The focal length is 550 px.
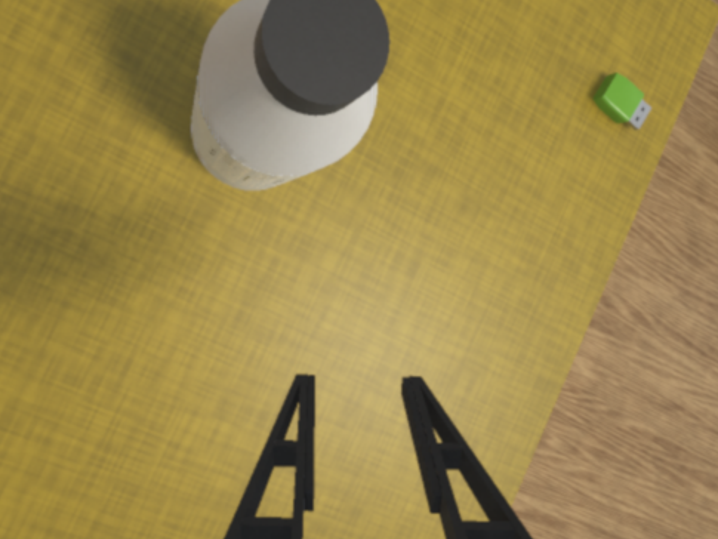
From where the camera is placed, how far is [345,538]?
10.64 inches

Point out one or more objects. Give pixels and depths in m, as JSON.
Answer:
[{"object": "plug", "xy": [622, 101], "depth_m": 0.292}, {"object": "bottle", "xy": [292, 83], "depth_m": 0.119}]

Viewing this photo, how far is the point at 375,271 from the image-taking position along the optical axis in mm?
264

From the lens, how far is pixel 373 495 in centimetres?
27.3

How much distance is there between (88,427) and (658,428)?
1495mm

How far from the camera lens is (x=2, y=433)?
0.710 feet

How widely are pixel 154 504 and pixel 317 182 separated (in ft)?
0.527

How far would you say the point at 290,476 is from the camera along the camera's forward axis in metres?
0.259

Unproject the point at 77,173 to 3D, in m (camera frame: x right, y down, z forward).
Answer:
(-0.118, -0.040, 0.218)

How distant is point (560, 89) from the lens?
29.0 cm

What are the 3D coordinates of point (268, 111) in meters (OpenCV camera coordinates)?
(-0.024, -0.041, 0.138)

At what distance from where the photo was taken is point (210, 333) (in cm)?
24.1

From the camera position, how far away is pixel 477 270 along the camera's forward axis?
0.926 feet
